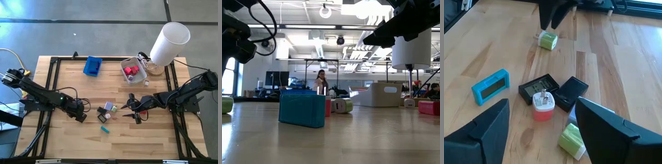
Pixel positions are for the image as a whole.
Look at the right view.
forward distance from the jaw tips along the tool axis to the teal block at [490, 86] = 15 cm
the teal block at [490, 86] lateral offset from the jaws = 7 cm to the left
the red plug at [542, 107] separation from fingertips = 13 cm
